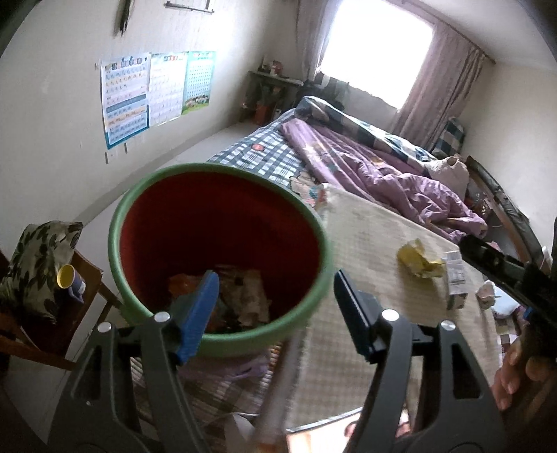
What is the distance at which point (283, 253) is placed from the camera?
31.2cm

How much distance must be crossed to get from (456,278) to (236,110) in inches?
107.82

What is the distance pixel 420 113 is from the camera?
6.732 ft

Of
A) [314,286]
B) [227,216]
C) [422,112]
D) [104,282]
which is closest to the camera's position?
[314,286]

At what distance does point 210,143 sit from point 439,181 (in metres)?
2.145

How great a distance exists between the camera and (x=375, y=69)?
2.028 metres

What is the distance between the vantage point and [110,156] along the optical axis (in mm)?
1047

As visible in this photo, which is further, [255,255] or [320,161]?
[320,161]

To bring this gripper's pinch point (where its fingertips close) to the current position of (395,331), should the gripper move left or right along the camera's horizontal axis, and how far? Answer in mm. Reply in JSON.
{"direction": "right", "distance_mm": 43}

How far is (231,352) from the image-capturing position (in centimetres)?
14.0

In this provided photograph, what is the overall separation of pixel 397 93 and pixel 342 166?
1.949 m

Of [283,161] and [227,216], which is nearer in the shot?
[227,216]

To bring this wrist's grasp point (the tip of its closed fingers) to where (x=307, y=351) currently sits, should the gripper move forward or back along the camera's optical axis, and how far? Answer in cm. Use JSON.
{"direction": "forward", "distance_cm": 6.6}

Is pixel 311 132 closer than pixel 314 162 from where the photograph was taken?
No

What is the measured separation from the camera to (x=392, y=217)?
428 mm

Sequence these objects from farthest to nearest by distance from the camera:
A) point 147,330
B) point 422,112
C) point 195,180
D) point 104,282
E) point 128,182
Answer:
point 422,112 → point 128,182 → point 104,282 → point 195,180 → point 147,330

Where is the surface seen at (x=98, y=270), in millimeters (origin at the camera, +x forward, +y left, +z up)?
(509, 593, -171)

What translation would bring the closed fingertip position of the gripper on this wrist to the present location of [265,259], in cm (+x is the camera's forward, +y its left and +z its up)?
(20.7, 1.8, -3.0)

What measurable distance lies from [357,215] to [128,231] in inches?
14.82

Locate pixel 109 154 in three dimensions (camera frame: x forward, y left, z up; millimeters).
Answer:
(1030, 1093, 418)

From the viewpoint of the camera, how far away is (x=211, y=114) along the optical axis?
197.6 centimetres

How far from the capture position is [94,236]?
99.2 cm

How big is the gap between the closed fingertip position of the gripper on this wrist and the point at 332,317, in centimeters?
15.0

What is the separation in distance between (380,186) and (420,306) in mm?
893

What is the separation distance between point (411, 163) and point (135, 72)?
6.842ft

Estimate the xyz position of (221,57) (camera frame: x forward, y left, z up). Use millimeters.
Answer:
(1587, 539, 1546)

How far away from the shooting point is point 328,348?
0.204 meters
